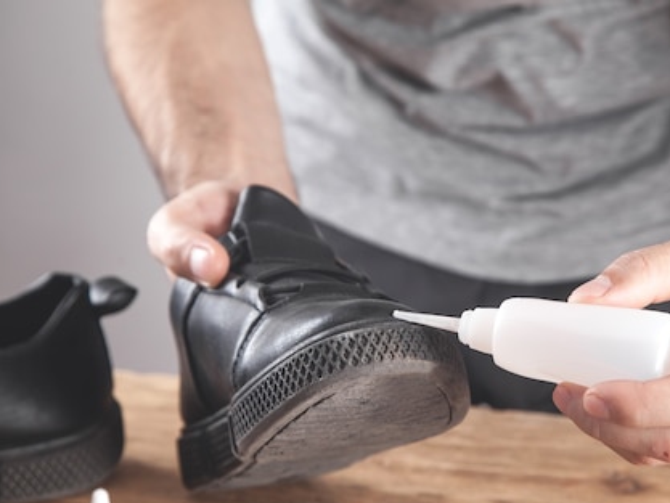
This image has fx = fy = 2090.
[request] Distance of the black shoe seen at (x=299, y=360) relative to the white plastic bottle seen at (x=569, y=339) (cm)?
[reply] About 17.1 centimeters
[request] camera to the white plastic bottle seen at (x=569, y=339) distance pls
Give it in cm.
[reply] About 102.8 centimeters
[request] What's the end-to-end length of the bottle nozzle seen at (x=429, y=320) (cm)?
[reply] About 3.5 centimeters
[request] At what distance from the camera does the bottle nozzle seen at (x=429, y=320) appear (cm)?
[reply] About 112.3 centimeters
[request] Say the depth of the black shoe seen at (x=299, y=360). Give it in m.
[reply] About 1.124 meters
